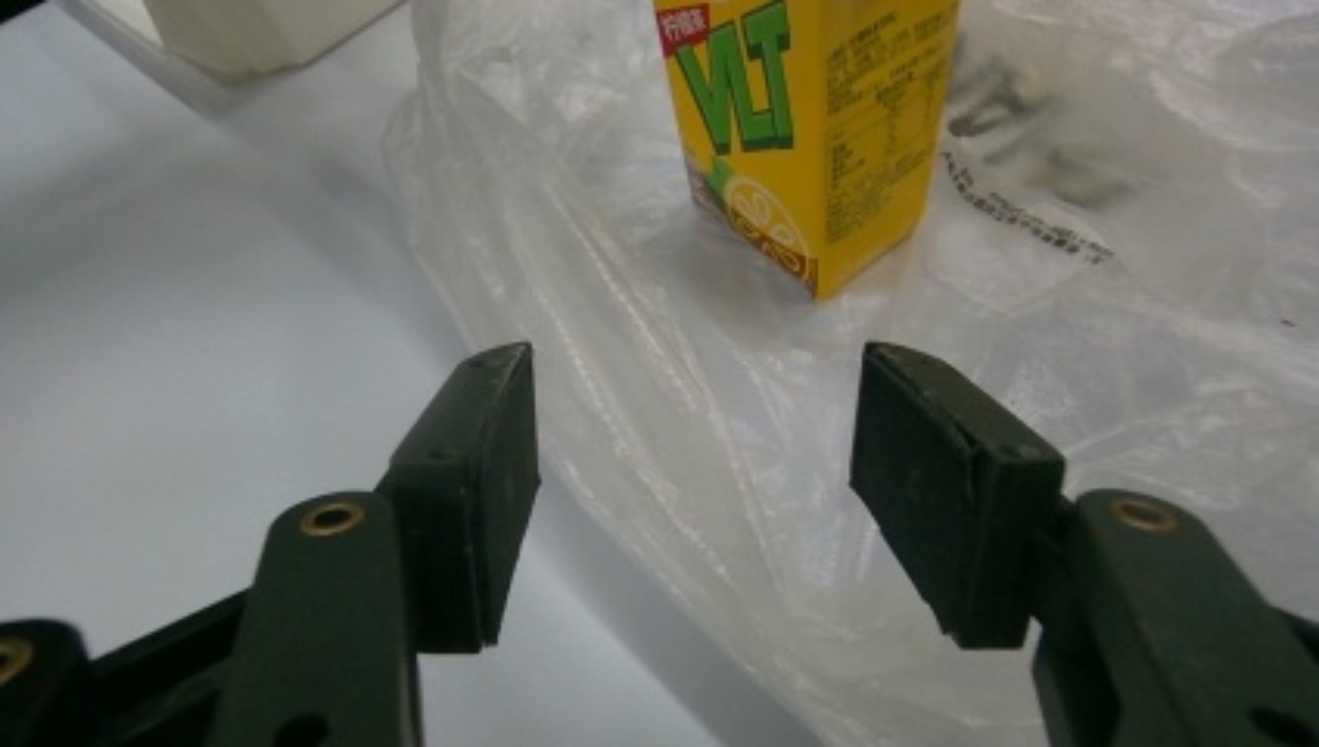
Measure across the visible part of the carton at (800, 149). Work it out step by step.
Actual size ≈ 7.0 cm
Opposite edges: (685, 149), (934, 149)
Size in the image = 934 − 685 = 249 px
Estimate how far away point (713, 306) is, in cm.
20.2
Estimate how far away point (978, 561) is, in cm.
7.3
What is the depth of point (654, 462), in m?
0.175
